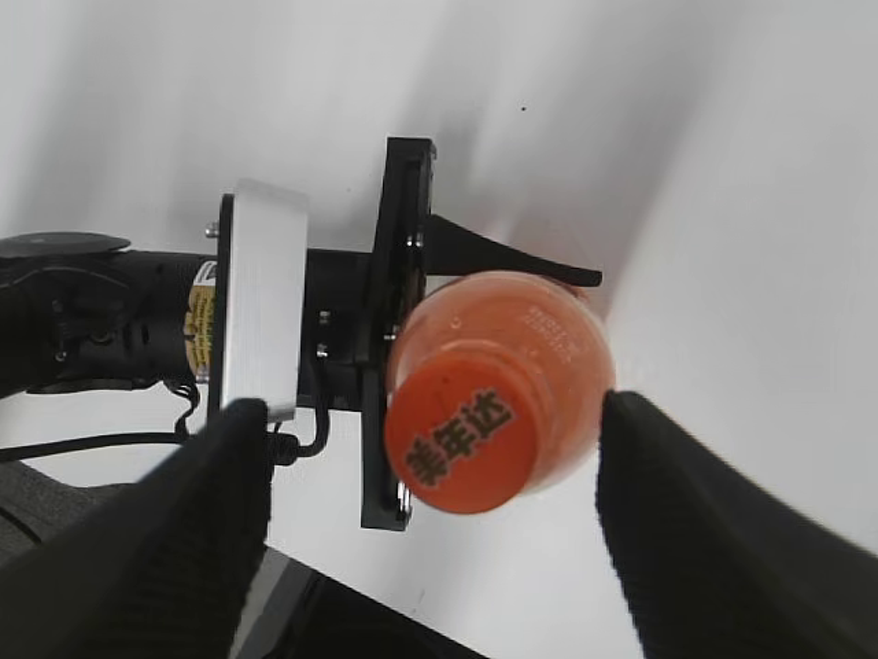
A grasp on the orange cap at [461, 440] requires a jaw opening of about 2.9cm.
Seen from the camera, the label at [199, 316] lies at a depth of 26.4cm.
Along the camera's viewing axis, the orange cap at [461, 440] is 12.0cm out.
